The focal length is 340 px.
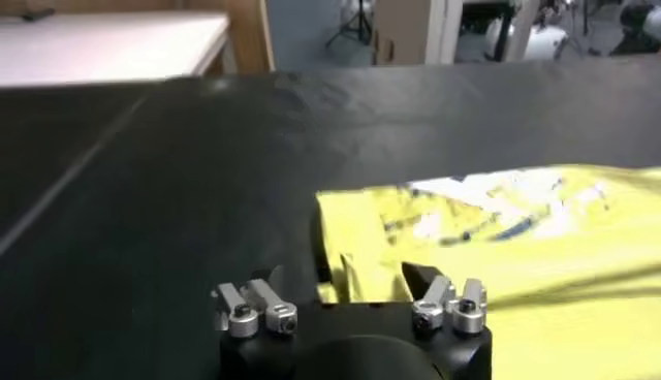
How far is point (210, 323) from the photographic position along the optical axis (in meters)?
0.264

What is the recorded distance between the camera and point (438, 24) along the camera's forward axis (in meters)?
1.123

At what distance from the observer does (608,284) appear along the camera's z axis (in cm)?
26.8
